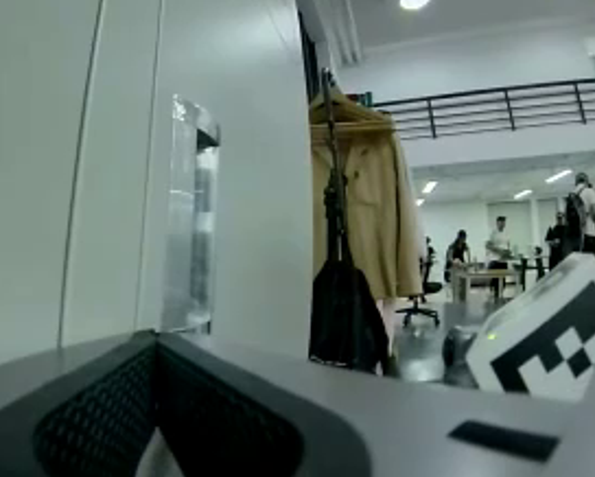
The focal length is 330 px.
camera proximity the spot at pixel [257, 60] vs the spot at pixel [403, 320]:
the spot at pixel [257, 60]
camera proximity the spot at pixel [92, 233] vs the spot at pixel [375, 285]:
the spot at pixel [92, 233]
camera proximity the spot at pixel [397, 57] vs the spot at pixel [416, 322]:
the spot at pixel [416, 322]
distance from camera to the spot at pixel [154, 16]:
10 cm
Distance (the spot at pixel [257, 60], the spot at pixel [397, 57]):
665 cm
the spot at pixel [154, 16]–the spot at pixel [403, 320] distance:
472 cm
